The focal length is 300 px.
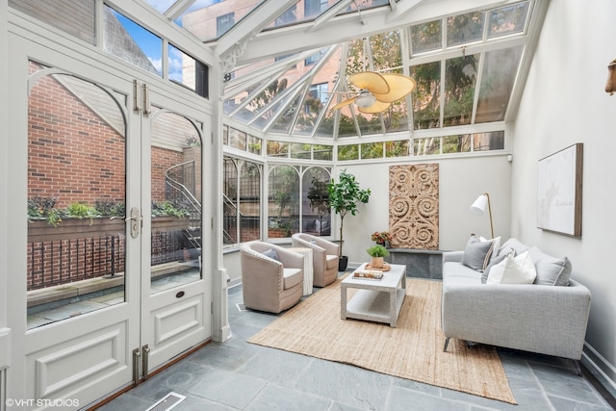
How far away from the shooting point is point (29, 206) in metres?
1.69

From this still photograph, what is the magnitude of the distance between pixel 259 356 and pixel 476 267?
10.6 ft

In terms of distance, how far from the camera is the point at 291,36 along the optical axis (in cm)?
333

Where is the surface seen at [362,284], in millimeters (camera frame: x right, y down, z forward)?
(633, 919, 3455)

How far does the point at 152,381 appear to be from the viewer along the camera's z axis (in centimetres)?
226

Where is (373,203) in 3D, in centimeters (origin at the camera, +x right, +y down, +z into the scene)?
(145, -4, 650)

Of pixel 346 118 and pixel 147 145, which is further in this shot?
pixel 346 118

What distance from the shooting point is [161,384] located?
2.22 meters

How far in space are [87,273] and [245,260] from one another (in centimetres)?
193

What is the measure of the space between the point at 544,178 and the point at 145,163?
4280 mm

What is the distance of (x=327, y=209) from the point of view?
22.2 ft

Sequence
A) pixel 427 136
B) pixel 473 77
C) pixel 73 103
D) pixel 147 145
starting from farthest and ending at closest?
pixel 427 136
pixel 473 77
pixel 147 145
pixel 73 103

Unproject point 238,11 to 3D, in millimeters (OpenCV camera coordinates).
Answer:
(-653, -1820, 2777)

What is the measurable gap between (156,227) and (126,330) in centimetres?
79

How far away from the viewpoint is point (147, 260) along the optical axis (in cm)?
234

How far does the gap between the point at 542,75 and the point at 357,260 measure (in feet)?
14.7

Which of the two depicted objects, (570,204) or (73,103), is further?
(570,204)

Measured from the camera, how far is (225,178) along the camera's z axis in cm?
525

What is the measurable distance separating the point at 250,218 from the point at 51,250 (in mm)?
4017

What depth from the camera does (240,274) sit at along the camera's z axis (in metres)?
5.32

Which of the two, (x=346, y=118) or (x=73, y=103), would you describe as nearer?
(x=73, y=103)

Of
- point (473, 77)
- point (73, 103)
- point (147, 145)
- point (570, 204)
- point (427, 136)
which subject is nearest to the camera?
point (73, 103)

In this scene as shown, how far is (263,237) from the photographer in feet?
19.9
